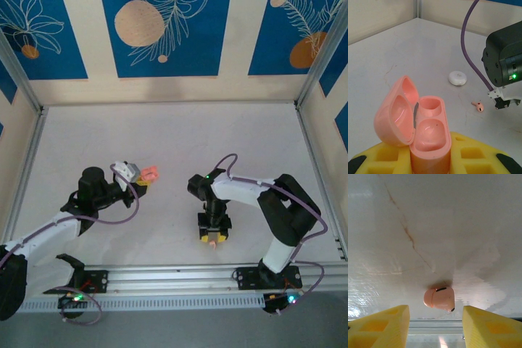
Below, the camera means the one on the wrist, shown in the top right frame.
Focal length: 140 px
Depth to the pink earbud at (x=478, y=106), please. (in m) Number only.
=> 0.322
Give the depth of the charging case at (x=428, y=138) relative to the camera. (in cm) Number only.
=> 7.6
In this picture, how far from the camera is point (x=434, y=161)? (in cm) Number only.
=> 6.3
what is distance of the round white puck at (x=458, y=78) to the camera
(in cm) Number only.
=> 38.1
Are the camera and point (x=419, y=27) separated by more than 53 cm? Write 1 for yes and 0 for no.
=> 1
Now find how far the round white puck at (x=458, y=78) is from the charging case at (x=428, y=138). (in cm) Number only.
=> 31.6
